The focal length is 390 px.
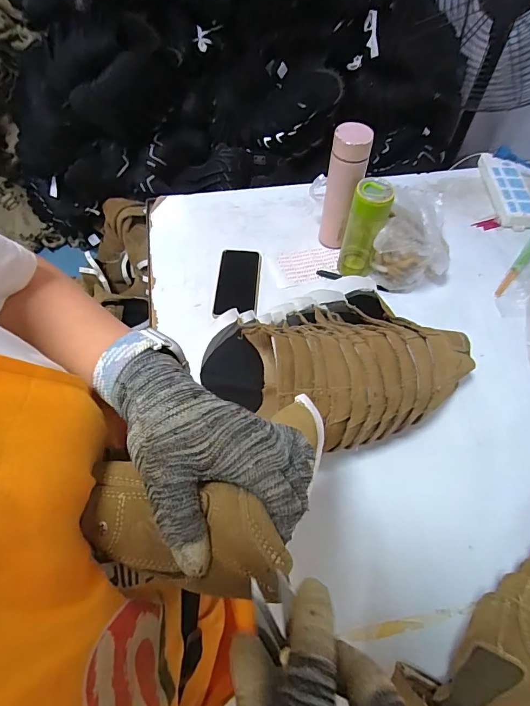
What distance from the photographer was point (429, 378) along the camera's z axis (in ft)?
1.746

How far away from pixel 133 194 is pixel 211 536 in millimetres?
1593

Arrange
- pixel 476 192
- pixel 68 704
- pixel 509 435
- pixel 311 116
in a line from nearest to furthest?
pixel 68 704
pixel 509 435
pixel 476 192
pixel 311 116

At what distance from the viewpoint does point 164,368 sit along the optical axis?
274 millimetres

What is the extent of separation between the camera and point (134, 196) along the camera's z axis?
5.063ft

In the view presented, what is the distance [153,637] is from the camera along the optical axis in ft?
0.804

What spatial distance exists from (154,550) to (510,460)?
22.35 inches

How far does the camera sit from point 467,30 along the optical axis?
1035 mm

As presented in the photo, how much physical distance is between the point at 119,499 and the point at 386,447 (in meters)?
0.457

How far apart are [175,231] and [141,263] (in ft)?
2.148

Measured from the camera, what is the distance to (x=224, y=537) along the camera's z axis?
0.218 metres

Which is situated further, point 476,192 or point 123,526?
point 476,192

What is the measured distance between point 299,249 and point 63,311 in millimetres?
585

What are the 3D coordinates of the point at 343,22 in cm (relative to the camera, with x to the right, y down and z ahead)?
(30.2, -126.3, 145.0)

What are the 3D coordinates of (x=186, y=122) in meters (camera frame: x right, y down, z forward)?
(-0.309, -0.917, 1.544)

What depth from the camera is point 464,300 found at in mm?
759

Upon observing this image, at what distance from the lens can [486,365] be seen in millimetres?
680

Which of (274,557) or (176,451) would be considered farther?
(176,451)

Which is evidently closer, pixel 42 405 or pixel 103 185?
pixel 42 405

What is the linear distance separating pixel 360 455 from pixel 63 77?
1.626 meters

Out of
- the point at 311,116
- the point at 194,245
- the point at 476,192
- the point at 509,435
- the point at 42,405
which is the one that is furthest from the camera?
the point at 311,116

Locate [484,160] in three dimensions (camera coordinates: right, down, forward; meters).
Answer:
(0.555, -0.489, 0.959)

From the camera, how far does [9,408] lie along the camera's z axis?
199 millimetres
